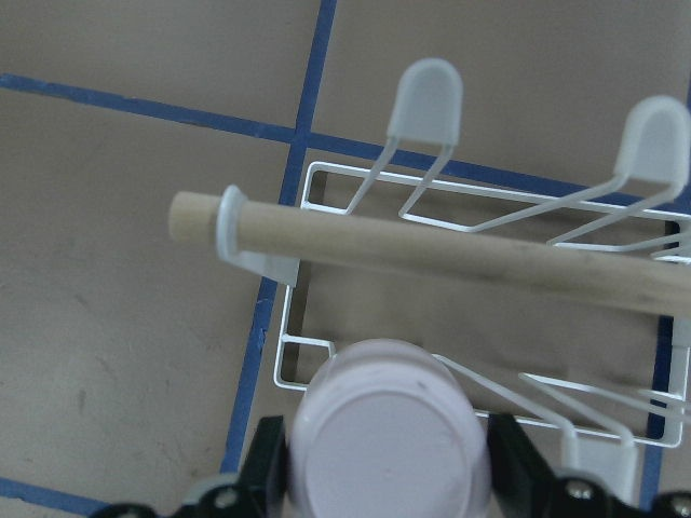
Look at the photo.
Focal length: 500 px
The Euclidean distance from the gripper fingertips to the pale pink IKEA cup at pixel [389, 437] is 2.3 cm.
